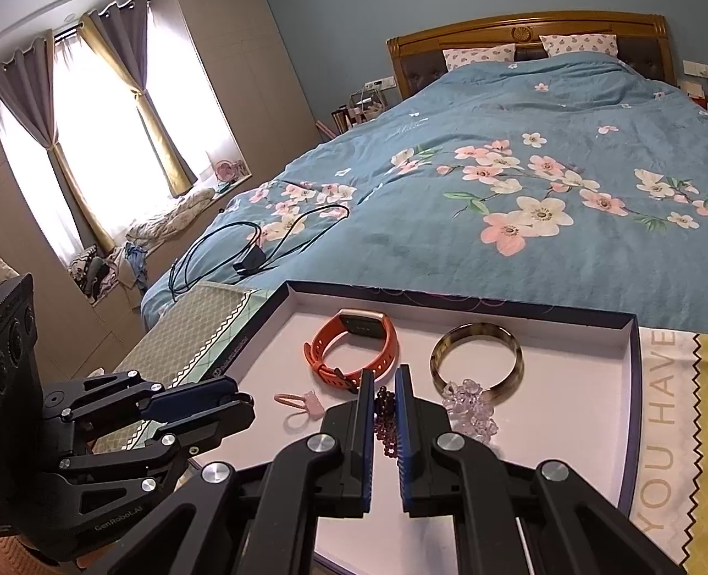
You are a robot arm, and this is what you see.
[request] Tell me how far into the scene the surface at (520, 207) sits, measured from the camera. Reply in plain English.
[reply] Looks like 17.4 inches.
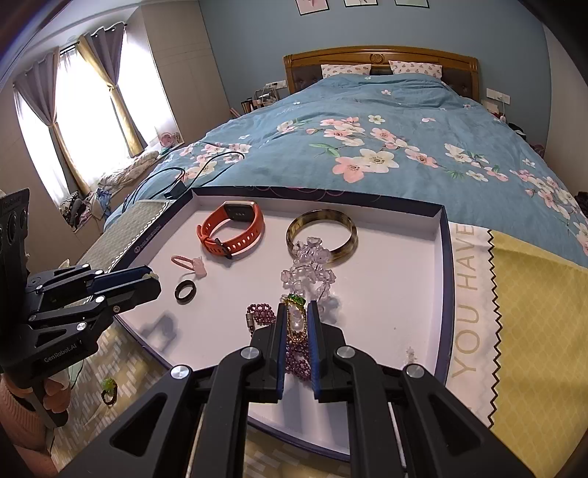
[request] Tell me how far into the scene the surface at (237, 154) sits, measured from the camera. Reply in plain English.
[reply] Looks like 29.9 inches.
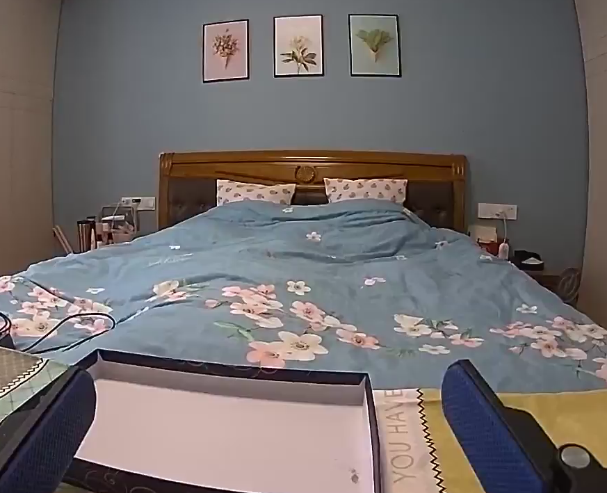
[request] Tell me how far into the scene the surface at (65, 393) sits, measured from the camera. Reply in plain English.
[reply] Looks like 3.2 inches.
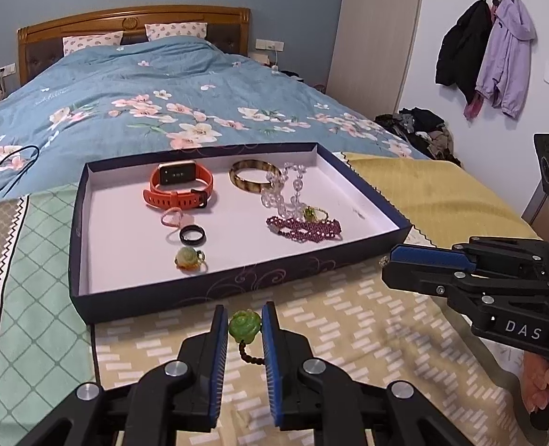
[request] Tell me how far into the scene the surface at (189, 41) sits, measured from the camera. Reply in plain English.
[reply] Looks like 62.5 inches.
